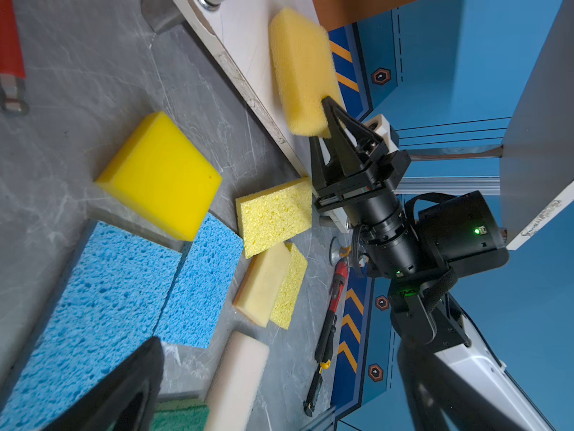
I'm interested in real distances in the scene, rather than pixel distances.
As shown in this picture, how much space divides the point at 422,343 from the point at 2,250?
0.35 m

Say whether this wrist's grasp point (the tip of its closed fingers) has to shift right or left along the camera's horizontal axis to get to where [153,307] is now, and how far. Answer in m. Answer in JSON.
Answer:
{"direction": "left", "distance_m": 0.112}

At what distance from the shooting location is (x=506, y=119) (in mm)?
610

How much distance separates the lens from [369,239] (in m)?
0.28

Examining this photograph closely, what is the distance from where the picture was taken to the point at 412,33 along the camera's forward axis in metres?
0.48

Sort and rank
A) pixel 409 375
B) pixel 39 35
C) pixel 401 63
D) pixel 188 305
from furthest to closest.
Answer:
pixel 401 63 > pixel 188 305 > pixel 39 35 > pixel 409 375

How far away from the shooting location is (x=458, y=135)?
2.249ft

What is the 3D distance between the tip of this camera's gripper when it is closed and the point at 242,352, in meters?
0.25

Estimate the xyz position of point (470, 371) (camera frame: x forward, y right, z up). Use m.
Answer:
(0.258, 0.190, -0.151)

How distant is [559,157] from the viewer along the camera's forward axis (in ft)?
0.88

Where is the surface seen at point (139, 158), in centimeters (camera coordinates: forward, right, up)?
(17.7, -11.1, 4.0)

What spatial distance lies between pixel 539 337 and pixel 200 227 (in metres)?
0.90

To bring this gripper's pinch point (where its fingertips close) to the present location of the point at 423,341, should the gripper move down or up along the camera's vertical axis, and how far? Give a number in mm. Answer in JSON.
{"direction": "down", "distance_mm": 74}

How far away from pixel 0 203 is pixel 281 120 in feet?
0.77

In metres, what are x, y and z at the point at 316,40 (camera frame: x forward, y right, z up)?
(0.258, 0.031, 0.176)

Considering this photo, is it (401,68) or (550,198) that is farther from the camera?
(401,68)

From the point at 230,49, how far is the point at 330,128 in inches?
4.42

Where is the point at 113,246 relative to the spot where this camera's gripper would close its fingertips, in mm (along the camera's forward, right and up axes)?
(80, -125, 28)

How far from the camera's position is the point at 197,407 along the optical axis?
0.26 m

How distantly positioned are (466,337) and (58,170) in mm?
390

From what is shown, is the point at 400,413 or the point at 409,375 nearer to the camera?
the point at 409,375

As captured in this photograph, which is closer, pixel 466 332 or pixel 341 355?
pixel 466 332

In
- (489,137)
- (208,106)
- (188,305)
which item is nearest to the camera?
(188,305)

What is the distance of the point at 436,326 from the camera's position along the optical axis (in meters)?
0.26

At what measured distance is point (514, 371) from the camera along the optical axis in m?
0.65

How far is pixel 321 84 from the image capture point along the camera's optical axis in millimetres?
252

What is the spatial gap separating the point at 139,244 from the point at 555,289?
38.48 inches
